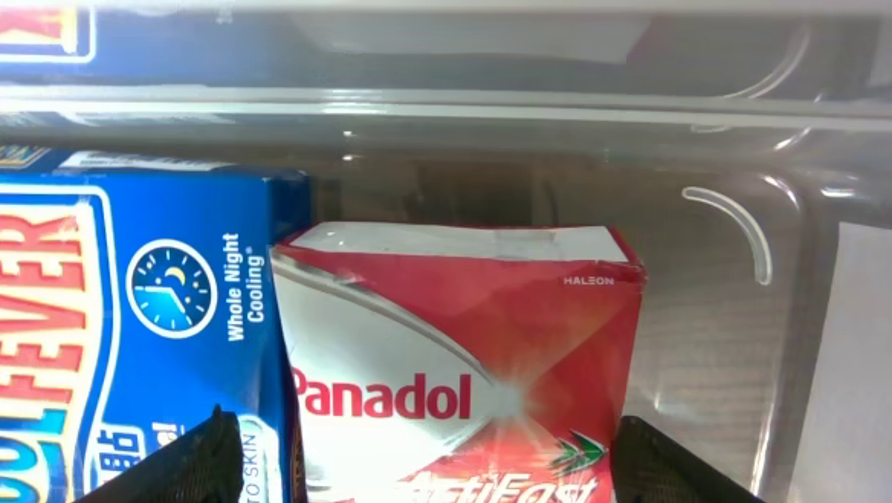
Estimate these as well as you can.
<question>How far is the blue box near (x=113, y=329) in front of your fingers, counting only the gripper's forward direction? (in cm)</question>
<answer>1.7 cm.</answer>
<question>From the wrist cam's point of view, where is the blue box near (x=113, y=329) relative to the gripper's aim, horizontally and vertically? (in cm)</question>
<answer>Left 6.6 cm / up 1.7 cm.</answer>
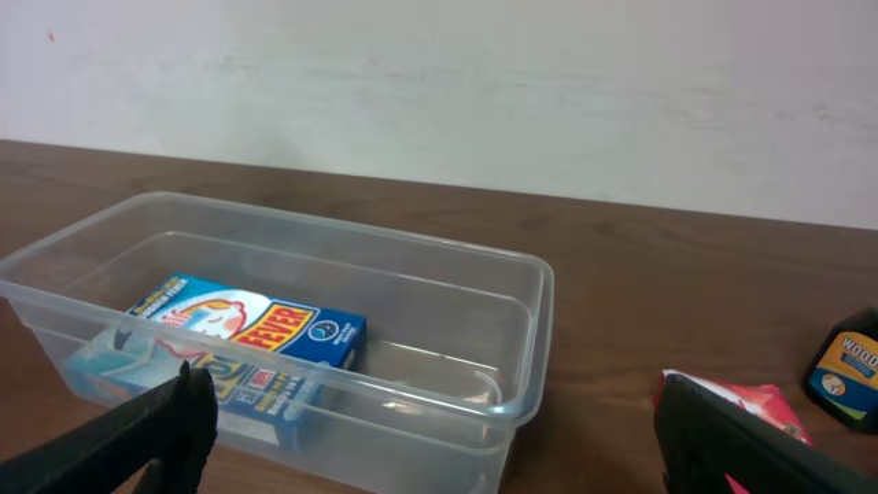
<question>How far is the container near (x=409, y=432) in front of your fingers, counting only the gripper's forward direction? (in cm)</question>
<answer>7.7 cm.</answer>
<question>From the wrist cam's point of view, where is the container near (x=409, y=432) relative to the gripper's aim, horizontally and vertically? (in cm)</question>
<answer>Left 1.2 cm / down 9.1 cm.</answer>
